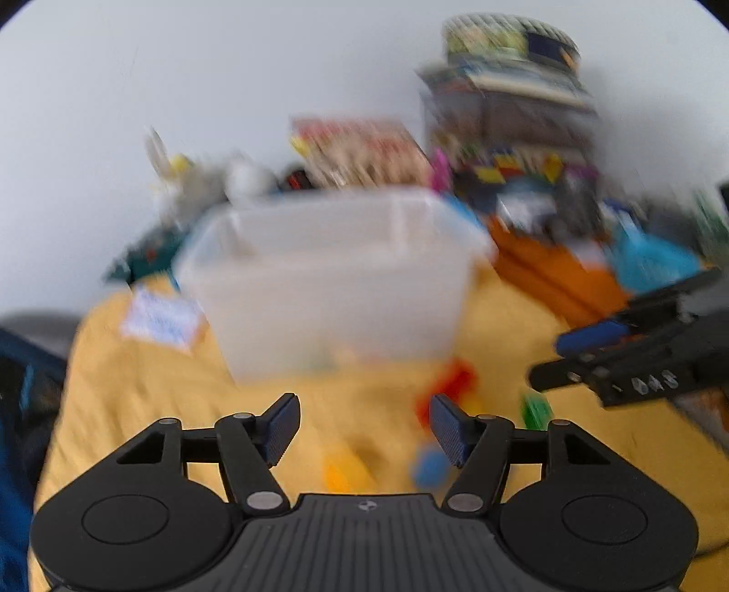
Work out how far point (574, 211) is from the camera's viewpoint.
=> 37.4 centimeters
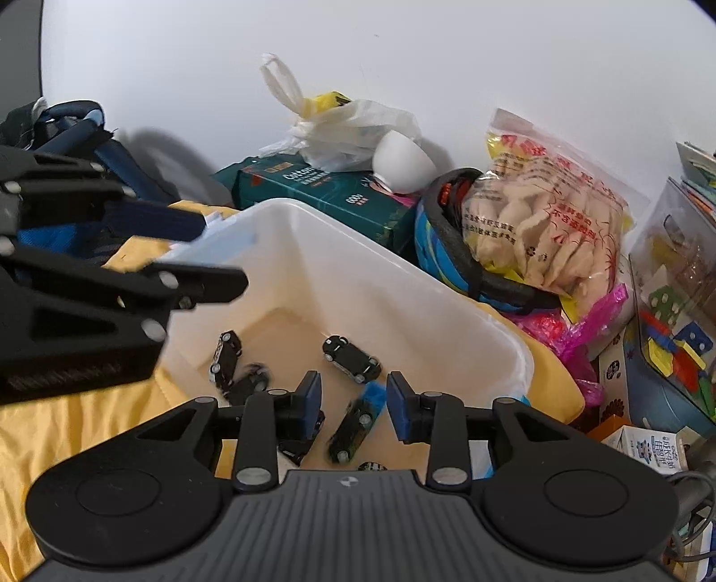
Work out how far point (323, 144) is from the camera's viewpoint.
=> 43.6 centimeters
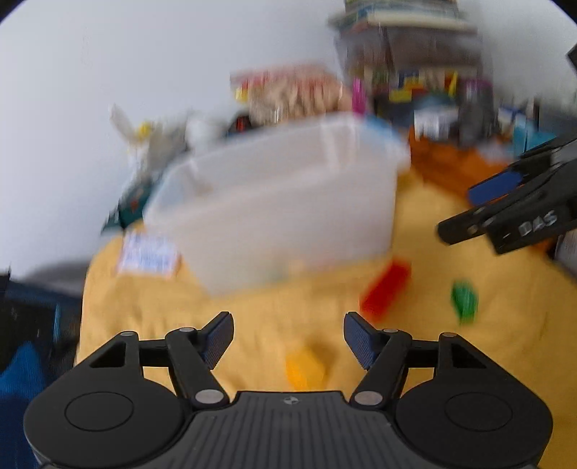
Work out how far point (132, 59) is from the camera's viewpoint.
=> 43.0 centimeters
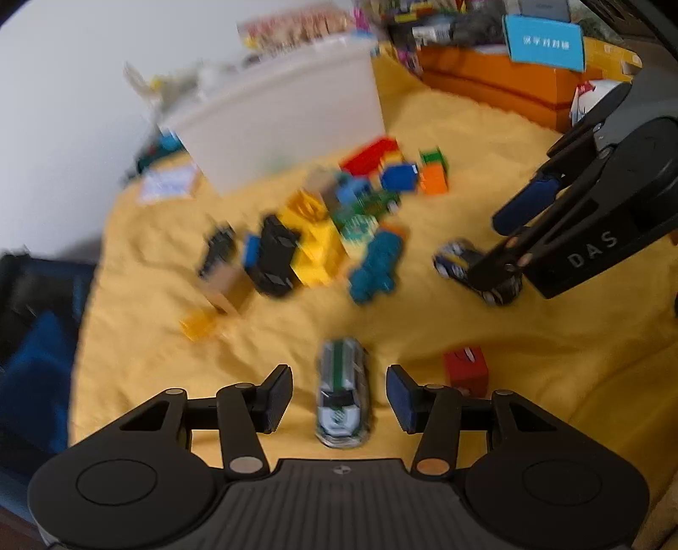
Work out how far point (483, 330) is from the camera's viewpoint.
=> 17.2 centimeters
